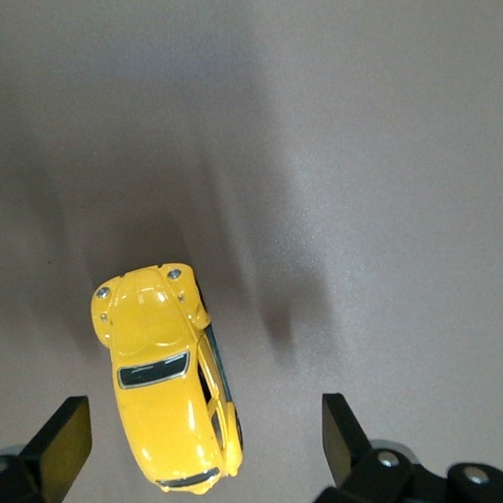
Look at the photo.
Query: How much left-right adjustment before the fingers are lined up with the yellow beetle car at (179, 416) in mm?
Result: Left 9mm.
